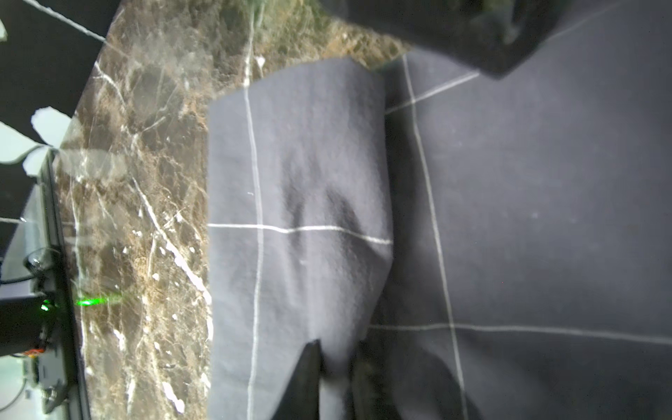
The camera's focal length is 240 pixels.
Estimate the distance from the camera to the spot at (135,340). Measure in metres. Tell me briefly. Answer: 0.226 meters.
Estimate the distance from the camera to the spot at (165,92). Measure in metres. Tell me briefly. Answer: 0.243 meters.
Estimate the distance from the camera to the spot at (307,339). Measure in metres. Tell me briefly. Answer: 0.109 meters.
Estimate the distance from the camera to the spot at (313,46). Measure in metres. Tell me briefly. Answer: 0.151 meters.
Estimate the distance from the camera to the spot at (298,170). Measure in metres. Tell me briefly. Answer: 0.107 meters.
